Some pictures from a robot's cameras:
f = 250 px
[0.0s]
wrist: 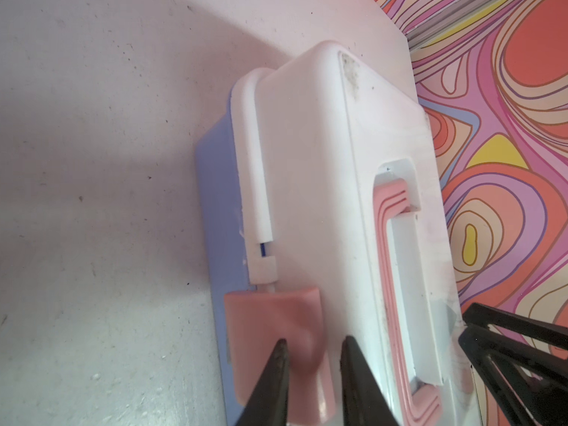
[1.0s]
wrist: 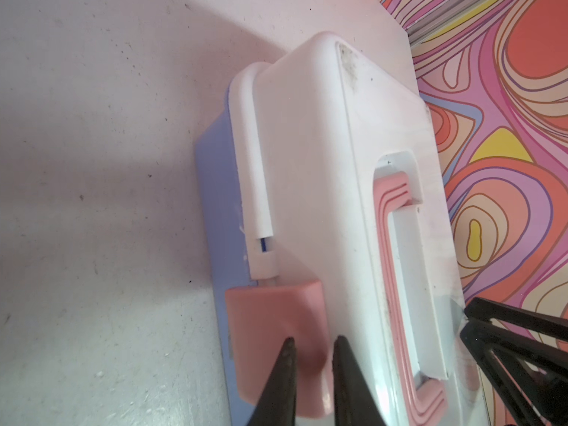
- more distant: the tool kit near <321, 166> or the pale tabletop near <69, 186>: pale tabletop
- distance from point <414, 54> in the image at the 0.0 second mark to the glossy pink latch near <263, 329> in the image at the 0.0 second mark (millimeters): 800
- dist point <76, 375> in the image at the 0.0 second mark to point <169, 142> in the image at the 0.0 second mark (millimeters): 132
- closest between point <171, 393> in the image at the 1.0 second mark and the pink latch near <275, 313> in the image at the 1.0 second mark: pink latch near <275, 313> in the image at the 1.0 second mark
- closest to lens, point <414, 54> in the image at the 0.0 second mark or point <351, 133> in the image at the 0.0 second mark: point <351, 133> in the image at the 0.0 second mark
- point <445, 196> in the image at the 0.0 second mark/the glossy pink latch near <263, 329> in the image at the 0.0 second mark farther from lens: point <445, 196> in the image at the 0.0 second mark
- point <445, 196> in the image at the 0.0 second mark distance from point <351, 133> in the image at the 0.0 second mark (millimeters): 635
